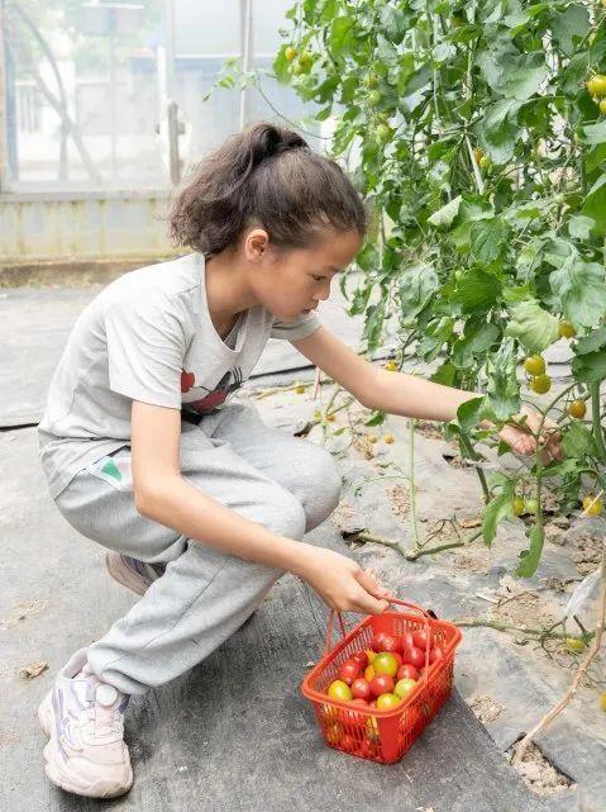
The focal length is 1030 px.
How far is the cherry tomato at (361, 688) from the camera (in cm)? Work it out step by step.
Endpoints: (361, 677), (361, 701)
Real size ~ 3.5 cm
Size in the image = 701 - 677 = 24 px
Depth = focal length * real size / size in the image = 1030 * 3.5 / 24 = 150.2 cm
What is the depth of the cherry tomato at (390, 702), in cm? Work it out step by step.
Endpoints: (376, 702), (400, 702)
Real size ~ 3.4 cm
Size in the image = 400 - 376 = 24 px
Depth = focal length * real size / size in the image = 1030 * 3.4 / 24 = 145.9 cm
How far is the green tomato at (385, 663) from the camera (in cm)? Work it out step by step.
Endpoints: (371, 664), (399, 664)
Real size ~ 4.1 cm
Size in the image = 399 - 371 = 28 px
Depth = focal length * real size / size in the image = 1030 * 4.1 / 28 = 150.8 cm
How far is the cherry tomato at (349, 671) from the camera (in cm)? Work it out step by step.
Endpoints: (340, 680), (358, 662)
Real size ~ 3.7 cm
Size in the image = sqrt((358 - 340)**2 + (680 - 662)**2) = 25 px
Depth = focal length * real size / size in the image = 1030 * 3.7 / 25 = 152.4 cm
